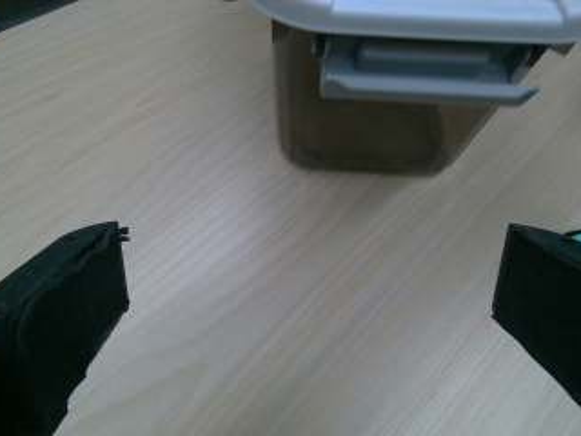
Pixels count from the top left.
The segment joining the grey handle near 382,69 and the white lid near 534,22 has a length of 6.3 cm.
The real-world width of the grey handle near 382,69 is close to 2.5 cm.
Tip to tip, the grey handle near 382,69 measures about 8.9 cm.
